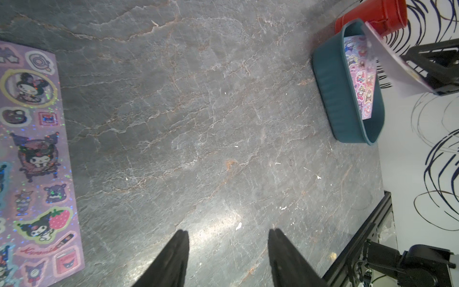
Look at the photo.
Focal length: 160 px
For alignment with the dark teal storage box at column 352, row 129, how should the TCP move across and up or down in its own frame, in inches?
right 10.5 inches / down 1.5 inches

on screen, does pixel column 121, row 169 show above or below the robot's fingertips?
above

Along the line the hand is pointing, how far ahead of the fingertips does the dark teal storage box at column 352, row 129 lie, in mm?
around 256 millimeters

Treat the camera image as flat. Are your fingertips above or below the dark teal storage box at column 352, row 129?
below

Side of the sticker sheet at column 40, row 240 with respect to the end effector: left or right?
left

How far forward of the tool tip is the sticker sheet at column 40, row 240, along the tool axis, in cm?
around 1.6 centimeters

